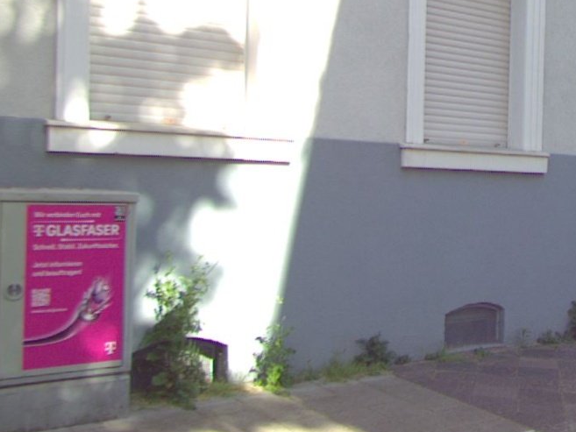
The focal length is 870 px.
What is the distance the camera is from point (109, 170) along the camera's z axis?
17.6 ft

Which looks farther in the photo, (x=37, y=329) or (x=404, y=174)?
(x=404, y=174)

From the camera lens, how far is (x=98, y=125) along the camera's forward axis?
5.32 metres

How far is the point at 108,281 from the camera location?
5069mm

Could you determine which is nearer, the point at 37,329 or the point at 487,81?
the point at 37,329

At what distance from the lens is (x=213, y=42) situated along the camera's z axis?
19.3 ft

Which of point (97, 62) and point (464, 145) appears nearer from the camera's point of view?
point (97, 62)

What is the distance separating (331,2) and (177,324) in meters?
2.36

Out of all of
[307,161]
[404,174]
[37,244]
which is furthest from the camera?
[404,174]

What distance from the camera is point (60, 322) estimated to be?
16.2 ft

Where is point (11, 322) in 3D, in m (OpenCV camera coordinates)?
(-1.37, 0.52, 4.81)

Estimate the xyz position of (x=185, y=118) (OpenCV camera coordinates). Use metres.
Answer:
(-0.63, -0.61, 5.82)

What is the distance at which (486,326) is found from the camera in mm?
7016

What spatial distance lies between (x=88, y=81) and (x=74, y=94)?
0.15 metres

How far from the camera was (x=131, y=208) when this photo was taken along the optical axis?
5.44 m

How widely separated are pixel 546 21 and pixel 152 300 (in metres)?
3.90

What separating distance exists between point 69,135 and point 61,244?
651mm

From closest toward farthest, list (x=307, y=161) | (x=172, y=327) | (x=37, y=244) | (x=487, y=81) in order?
(x=37, y=244), (x=172, y=327), (x=307, y=161), (x=487, y=81)

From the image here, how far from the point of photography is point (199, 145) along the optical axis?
18.3 feet

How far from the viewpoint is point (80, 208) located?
16.3ft

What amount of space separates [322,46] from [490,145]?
1.66 metres

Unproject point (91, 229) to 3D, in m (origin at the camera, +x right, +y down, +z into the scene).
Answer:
(-1.02, 0.07, 5.01)

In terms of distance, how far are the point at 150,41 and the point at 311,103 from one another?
1122 mm
